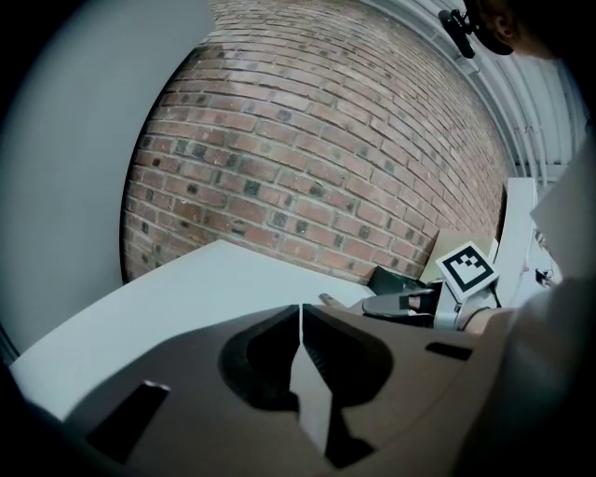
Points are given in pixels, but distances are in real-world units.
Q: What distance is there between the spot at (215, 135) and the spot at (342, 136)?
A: Measured in 3D, the distance from the spot at (215, 135) to the spot at (342, 136) is 37.5 cm.
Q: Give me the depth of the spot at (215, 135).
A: Relative to the camera, the spot at (215, 135) sits at a depth of 32.1 cm.
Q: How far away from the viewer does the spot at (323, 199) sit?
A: In this image, the depth of the spot at (323, 199) is roughly 39.1 cm.
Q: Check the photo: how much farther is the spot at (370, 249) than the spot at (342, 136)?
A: Seen from the camera, the spot at (370, 249) lies further off than the spot at (342, 136) by about 7.8 cm.
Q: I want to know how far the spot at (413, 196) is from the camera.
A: From the viewpoint of this photo, the spot at (413, 196) is 41.5 cm away.
